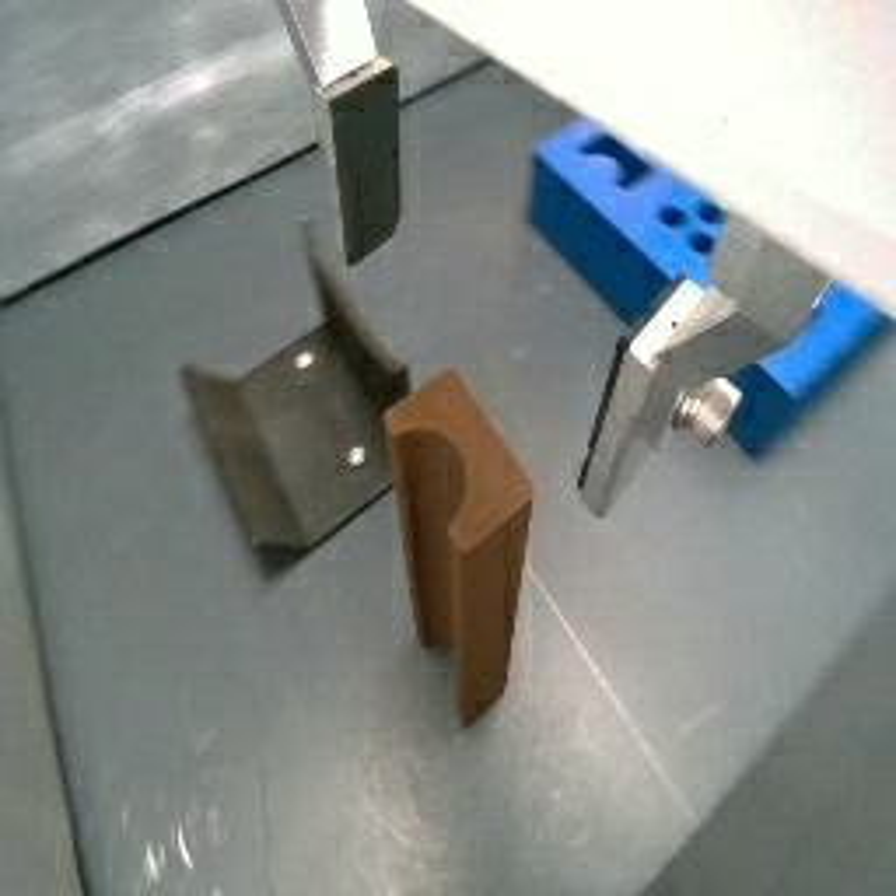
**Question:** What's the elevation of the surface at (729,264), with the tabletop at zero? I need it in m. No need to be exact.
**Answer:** 0.23 m.

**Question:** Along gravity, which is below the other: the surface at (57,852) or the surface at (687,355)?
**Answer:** The surface at (57,852).

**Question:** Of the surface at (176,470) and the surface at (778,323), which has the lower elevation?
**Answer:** The surface at (176,470).

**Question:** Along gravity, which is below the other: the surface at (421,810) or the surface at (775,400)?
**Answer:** The surface at (421,810).

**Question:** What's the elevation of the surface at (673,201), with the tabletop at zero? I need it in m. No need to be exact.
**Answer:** 0.05 m.

